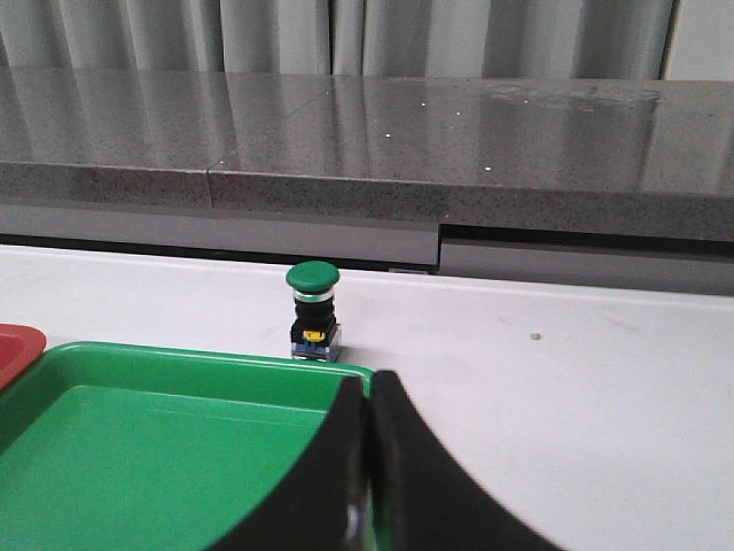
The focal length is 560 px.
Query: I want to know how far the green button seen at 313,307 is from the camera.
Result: Approximately 39.8 cm.
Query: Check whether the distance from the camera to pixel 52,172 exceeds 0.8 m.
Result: no
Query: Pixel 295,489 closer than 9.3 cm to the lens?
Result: yes
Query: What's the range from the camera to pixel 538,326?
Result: Roughly 47.5 cm from the viewpoint.
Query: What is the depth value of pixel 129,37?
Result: Its depth is about 109.1 cm.
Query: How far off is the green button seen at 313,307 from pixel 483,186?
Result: Looks like 20.1 cm.
